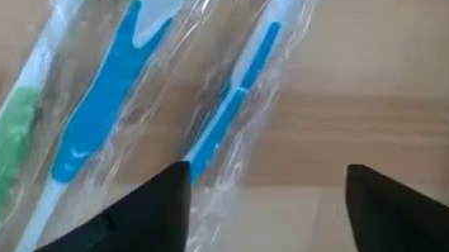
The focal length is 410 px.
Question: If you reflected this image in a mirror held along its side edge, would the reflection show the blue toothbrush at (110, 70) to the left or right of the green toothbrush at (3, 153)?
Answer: Left.

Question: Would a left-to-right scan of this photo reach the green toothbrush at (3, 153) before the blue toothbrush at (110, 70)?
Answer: Yes.

